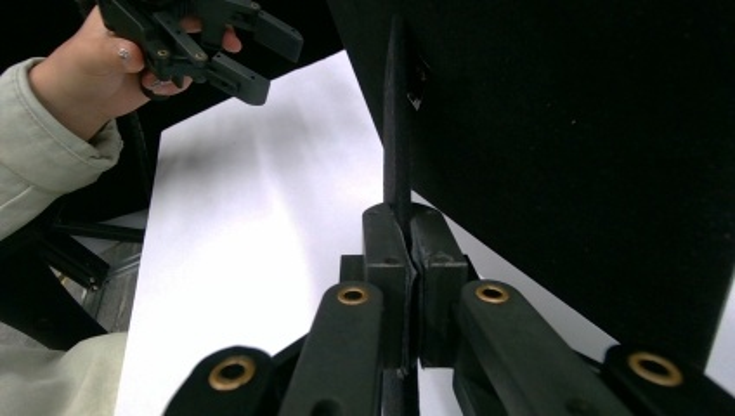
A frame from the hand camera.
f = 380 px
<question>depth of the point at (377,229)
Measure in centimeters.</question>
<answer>about 9.3 cm</answer>
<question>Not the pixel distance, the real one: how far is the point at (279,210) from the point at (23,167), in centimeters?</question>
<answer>about 24.3 cm</answer>
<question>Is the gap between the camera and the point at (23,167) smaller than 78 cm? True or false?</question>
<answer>true</answer>
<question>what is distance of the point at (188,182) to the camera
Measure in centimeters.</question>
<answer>about 35.7 cm</answer>
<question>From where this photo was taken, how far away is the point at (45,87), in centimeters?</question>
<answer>about 31.4 cm</answer>
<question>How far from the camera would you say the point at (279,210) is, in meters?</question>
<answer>about 0.292 m</answer>
